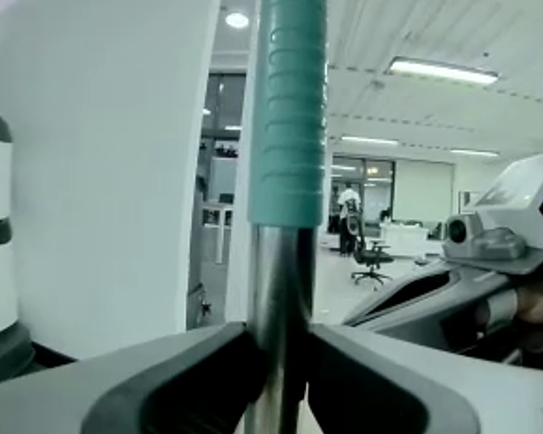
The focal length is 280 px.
The camera is separated from the surface at (77,6) by 93.0 cm.
The camera sees the teal grip seen at (288,96) at a depth of 8.1 cm.
Given the metal pole seen at (273,382) and the surface at (64,57), the farther one from the lens is the surface at (64,57).
Straight-line distance, the metal pole seen at (273,382) to the teal grip seen at (288,96): 9.7 cm.
The surface at (109,271) sits 96.0 cm from the camera.
Between the surface at (93,335) and the surface at (380,17), the one closer to the camera is the surface at (93,335).
Depth-wise, of the surface at (367,171) and the surface at (474,220), the nearer is the surface at (474,220).
The surface at (380,17) and the surface at (77,6) are 240.7 cm apart.
